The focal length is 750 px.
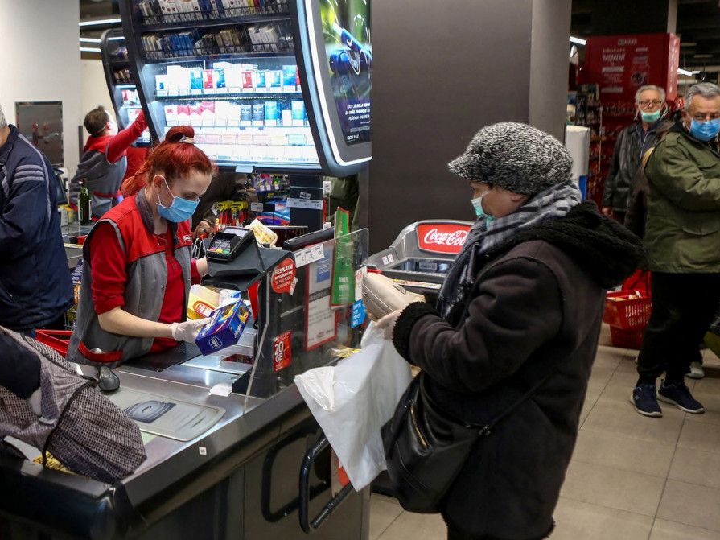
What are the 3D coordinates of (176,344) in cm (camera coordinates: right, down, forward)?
(-62, 25, 257)

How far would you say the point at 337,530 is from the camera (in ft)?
8.58

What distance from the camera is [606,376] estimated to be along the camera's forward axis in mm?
5201

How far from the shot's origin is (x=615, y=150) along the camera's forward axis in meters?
6.56

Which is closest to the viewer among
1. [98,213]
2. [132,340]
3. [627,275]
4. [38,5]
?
[627,275]

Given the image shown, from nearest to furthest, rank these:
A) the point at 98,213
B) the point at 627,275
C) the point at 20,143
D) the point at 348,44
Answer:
the point at 627,275, the point at 20,143, the point at 348,44, the point at 98,213

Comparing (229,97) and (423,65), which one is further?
(229,97)

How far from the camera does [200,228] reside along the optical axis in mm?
3985

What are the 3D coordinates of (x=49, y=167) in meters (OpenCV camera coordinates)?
(-1.41, -0.46, 3.43)

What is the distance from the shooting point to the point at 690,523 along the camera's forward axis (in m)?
3.29

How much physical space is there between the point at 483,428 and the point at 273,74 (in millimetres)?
3044

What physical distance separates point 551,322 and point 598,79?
847 centimetres

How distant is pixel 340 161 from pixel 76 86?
4437 mm

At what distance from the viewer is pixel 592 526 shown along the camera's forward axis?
3.25m

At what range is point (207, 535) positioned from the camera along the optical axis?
1986 mm

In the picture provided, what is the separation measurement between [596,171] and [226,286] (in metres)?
7.18

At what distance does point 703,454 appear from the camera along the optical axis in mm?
3972

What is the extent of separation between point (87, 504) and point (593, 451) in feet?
10.0

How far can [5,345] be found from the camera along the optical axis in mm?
1544

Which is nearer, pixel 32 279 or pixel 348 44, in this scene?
pixel 32 279

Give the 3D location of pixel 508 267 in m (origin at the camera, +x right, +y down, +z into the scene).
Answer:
(0.33, -0.01, 1.66)

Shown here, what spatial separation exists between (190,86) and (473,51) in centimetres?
185
